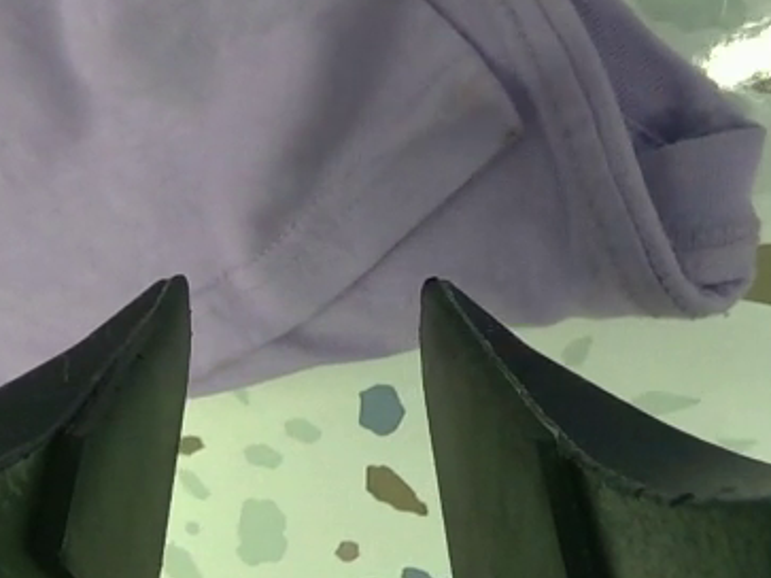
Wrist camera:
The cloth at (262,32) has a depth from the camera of 0.166 m.
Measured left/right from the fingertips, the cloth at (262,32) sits 0.008 m left.
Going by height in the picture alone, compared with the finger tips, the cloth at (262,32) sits higher.
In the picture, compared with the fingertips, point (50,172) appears higher.
